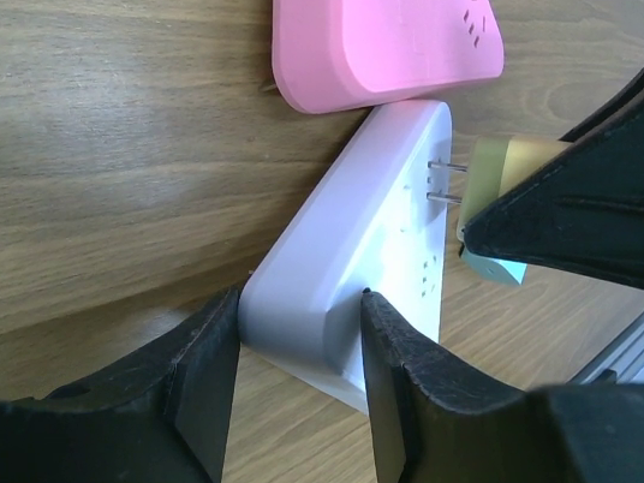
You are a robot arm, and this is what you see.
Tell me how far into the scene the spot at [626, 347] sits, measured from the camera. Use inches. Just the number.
21.9

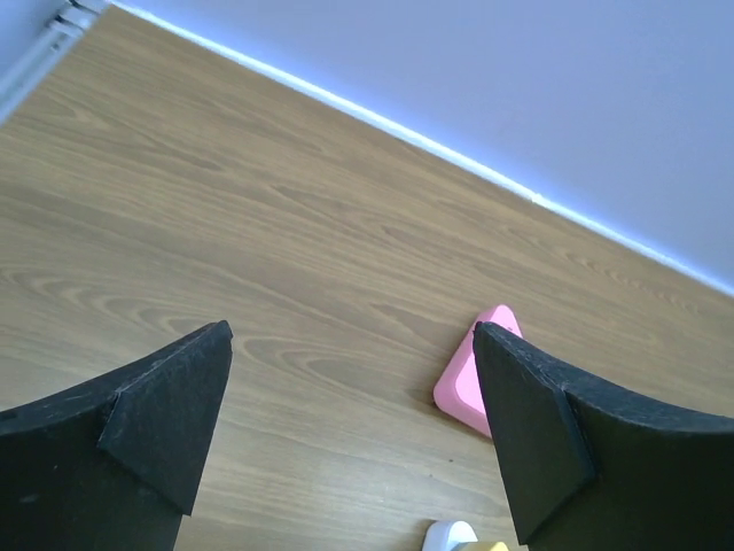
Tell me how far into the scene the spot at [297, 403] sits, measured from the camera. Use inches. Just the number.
14.8

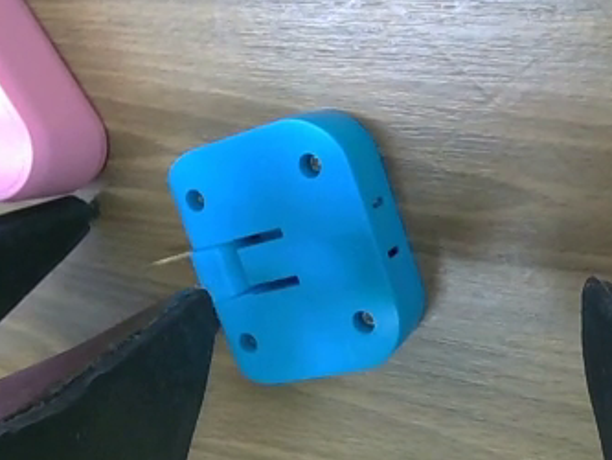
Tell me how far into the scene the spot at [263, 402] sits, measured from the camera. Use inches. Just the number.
8.7

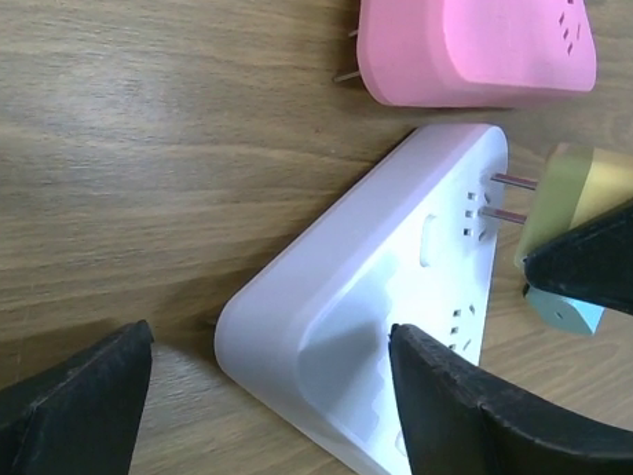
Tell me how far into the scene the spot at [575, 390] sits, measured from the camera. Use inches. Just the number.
13.5

